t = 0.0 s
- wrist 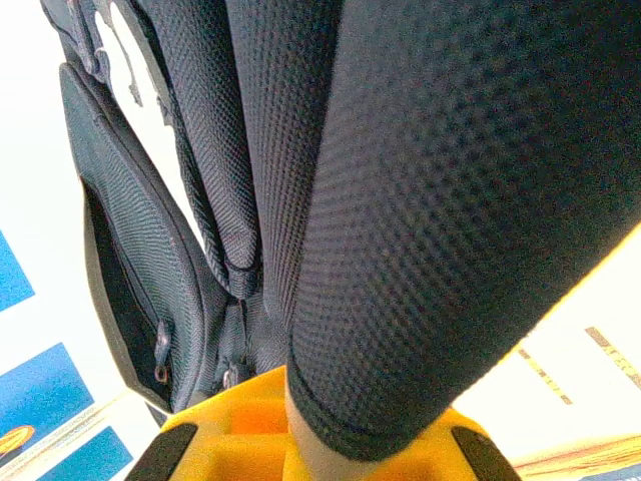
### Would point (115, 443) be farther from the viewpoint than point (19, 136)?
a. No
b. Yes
b.

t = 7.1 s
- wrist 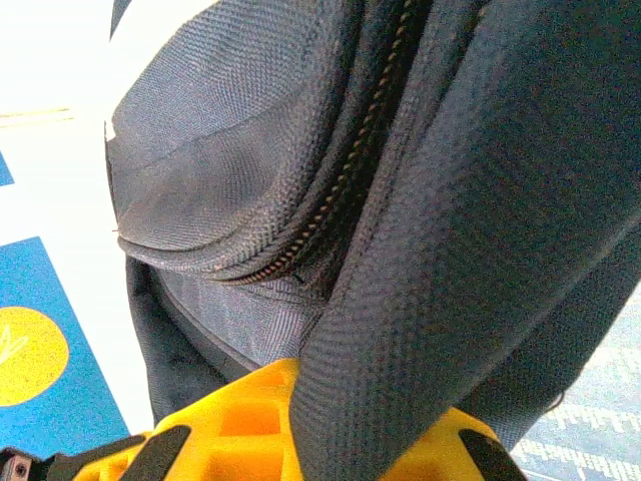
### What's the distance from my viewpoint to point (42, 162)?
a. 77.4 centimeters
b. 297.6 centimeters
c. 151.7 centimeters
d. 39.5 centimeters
a.

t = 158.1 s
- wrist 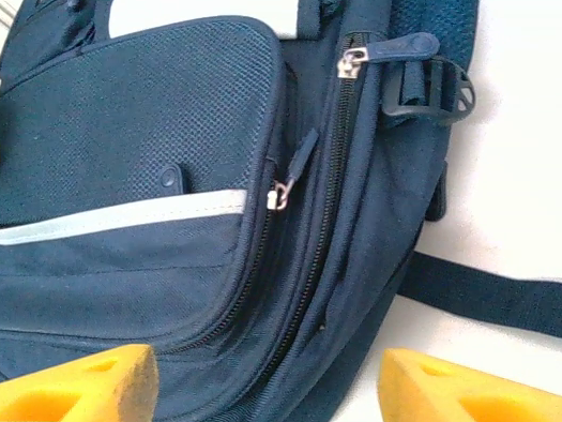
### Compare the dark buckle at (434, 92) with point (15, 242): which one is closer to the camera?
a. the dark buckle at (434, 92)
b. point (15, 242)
a.

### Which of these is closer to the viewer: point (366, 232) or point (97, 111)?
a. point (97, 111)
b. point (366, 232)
b.

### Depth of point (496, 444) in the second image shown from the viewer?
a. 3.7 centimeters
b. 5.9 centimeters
b.

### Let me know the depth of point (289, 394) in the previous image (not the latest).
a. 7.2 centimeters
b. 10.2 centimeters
a.

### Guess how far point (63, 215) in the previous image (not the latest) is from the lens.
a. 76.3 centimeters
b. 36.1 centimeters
a.

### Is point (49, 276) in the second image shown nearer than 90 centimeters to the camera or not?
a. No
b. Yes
b.

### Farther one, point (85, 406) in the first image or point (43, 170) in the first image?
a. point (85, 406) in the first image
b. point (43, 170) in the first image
a.

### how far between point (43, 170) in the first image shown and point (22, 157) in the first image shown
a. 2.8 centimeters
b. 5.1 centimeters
a.

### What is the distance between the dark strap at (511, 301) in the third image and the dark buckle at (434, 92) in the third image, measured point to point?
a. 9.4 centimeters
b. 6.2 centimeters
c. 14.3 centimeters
a.

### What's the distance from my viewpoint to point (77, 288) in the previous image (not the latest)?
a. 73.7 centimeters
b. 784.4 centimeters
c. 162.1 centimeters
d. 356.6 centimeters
a.

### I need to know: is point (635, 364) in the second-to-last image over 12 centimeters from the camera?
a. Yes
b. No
a.

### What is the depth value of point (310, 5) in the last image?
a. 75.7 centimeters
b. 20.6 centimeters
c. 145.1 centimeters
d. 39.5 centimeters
b.

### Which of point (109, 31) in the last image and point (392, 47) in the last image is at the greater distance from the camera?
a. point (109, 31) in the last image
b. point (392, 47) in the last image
a.

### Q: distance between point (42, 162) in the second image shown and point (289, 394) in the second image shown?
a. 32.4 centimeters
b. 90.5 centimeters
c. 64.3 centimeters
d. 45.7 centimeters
b.

